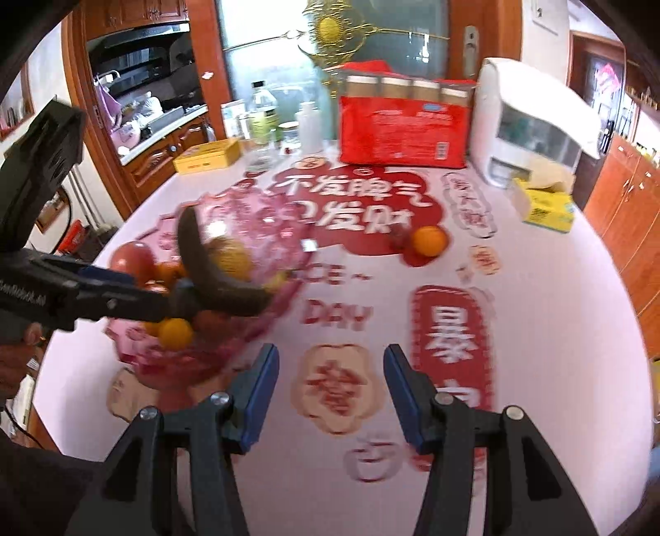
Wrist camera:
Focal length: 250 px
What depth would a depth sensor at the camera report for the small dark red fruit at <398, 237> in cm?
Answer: 34.6 centimetres
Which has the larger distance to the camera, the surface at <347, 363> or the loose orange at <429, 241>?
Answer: the loose orange at <429, 241>
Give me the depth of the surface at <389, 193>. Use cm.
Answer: 42.2 centimetres
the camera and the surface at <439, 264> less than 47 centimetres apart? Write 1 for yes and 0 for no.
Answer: 1
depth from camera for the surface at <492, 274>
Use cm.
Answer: 29.7 centimetres
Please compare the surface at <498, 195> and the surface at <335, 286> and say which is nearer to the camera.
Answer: the surface at <335, 286>
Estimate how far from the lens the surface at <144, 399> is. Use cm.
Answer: 21.2 centimetres
